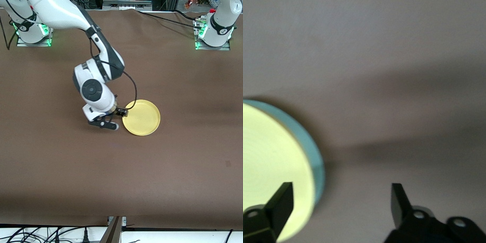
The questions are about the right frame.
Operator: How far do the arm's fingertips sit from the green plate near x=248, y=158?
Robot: Roughly 160 mm
